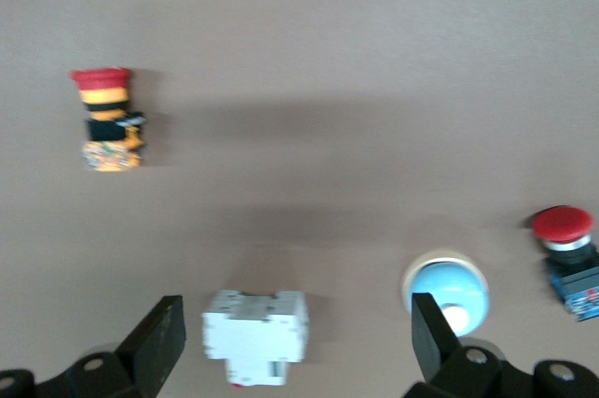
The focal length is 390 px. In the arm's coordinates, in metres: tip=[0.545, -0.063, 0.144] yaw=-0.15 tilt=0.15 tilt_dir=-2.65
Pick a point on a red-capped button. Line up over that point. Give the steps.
Red-capped button: at (562, 223)
Going straight down, the gripper lands at: (329, 196)
Offset right in the picture ~ 0.168 m
Offset up in the picture ~ -0.011 m
Picture right, in the arm's axes = (cos(yaw), sin(yaw)) = (cos(-0.15), sin(-0.15)) = (0.989, -0.149)
Picture up, in the arm's axes = (-sin(yaw), cos(yaw)) = (0.149, 0.989)
Move = offset right * picture right + offset up * picture up = 0.168 * (0.989, -0.149) + (-0.011) * (0.149, 0.989) = (0.165, -0.036) m
New position = tip + move = (0.545, -0.063) + (0.165, -0.036) = (0.710, -0.099) m
Length of the move = sqrt(0.165**2 + (-0.036)**2) = 0.169 m
Lined up before moving (within 0.02 m)? 0.169 >= 0.02, so no
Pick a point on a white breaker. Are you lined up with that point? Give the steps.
White breaker: at (256, 333)
Going straight down, the gripper lands at: (329, 196)
Offset right in the picture ~ -0.056 m
Offset up in the picture ~ -0.105 m
Picture right, in the arm's axes = (cos(yaw), sin(yaw)) = (cos(-0.15), sin(-0.15)) = (0.989, -0.149)
Picture up, in the arm's axes = (-sin(yaw), cos(yaw)) = (0.149, 0.989)
Move = offset right * picture right + offset up * picture up = -0.056 * (0.989, -0.149) + (-0.105) * (0.149, 0.989) = (-0.071, -0.096) m
New position = tip + move = (0.545, -0.063) + (-0.071, -0.096) = (0.474, -0.159) m
Length of the move = sqrt((-0.071)**2 + (-0.096)**2) = 0.119 m
Lined up (within 0.02 m)? 0.119 >= 0.02, so no
